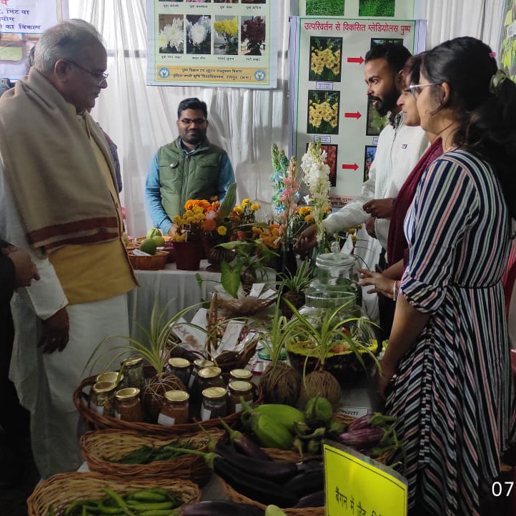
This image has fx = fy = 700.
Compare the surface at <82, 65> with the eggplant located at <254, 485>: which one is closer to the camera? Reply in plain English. the eggplant located at <254, 485>
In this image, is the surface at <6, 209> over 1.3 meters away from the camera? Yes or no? Yes.
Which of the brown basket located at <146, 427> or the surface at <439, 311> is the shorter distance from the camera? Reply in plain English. Pretty sure it's the brown basket located at <146, 427>.
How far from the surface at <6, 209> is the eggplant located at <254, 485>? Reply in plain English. 1.33 meters
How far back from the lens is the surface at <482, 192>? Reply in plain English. Somewhere near 1.82 meters.
